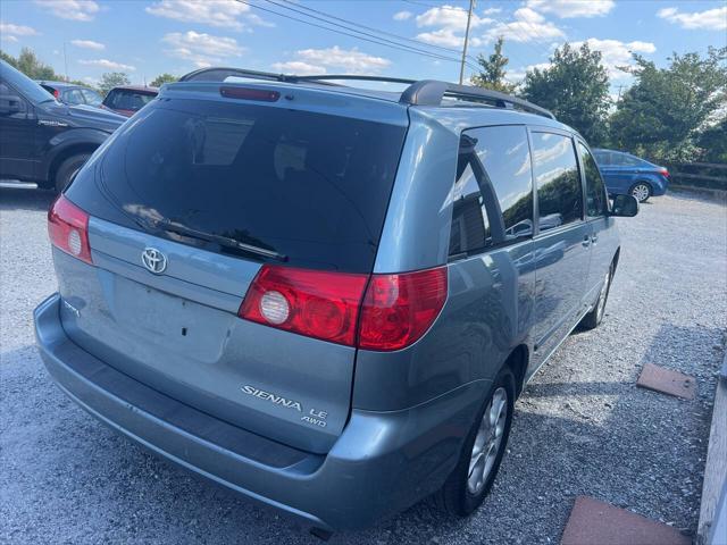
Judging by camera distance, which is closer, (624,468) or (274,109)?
(274,109)

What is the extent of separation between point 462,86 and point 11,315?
12.4 ft

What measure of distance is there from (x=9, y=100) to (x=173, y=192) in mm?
6977

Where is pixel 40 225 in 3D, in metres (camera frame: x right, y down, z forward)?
(-4.09, -0.60, 7.16)

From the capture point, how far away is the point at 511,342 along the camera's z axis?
2.54 m

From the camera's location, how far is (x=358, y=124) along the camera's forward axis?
2.00m

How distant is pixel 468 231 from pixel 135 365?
1388 millimetres

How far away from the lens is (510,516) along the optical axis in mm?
2689

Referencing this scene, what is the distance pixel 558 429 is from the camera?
3520 millimetres

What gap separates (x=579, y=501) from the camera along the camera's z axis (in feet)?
9.22

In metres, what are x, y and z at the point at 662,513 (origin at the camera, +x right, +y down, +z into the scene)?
(1.48, 1.20, 2.80)

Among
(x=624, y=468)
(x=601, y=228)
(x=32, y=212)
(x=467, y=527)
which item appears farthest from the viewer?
(x=32, y=212)

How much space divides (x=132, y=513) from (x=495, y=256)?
1910 millimetres

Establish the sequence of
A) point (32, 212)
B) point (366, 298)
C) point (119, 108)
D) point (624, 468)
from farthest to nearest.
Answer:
point (119, 108) > point (32, 212) > point (624, 468) > point (366, 298)

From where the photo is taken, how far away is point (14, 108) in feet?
24.8

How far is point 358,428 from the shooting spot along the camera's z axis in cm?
179

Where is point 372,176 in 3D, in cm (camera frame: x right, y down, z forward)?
(3, -32, 189)

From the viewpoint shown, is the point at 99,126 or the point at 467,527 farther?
the point at 99,126

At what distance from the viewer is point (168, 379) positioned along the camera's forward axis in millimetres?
2113

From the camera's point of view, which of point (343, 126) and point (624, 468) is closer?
point (343, 126)

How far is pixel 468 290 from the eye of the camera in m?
2.07

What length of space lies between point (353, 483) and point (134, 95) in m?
14.8

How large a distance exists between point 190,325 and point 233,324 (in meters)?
0.20
